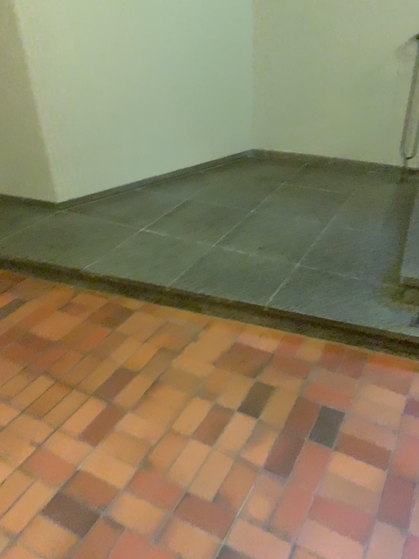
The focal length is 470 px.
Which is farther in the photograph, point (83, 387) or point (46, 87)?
point (46, 87)

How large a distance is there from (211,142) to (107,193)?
107cm

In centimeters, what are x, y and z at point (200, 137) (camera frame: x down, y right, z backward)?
(-122, -8, -402)

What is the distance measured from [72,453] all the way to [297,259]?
1.58 metres

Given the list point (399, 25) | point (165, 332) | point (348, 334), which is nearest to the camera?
point (348, 334)

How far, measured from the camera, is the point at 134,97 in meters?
3.48

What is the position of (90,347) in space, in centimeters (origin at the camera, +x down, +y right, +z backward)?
(34, -60, -237)

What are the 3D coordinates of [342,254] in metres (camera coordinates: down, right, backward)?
(-0.14, 0.77, -2.75)

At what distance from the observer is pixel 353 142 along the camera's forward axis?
12.8 feet

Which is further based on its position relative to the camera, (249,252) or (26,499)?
(249,252)

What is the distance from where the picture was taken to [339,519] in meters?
1.57

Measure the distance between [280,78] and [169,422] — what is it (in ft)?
10.3

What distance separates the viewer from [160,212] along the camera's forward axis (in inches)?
132

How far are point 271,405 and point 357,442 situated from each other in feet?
1.21

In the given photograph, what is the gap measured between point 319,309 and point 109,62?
2266 millimetres

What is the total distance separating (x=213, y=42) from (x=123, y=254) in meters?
2.02

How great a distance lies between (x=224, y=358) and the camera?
2.26m

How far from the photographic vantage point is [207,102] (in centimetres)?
391

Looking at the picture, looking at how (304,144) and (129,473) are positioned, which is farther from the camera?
(304,144)

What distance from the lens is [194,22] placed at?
354 centimetres

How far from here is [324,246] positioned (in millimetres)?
2851

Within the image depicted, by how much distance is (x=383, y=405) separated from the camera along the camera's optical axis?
77.7 inches

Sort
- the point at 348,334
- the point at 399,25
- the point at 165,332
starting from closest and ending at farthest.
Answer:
the point at 348,334, the point at 165,332, the point at 399,25
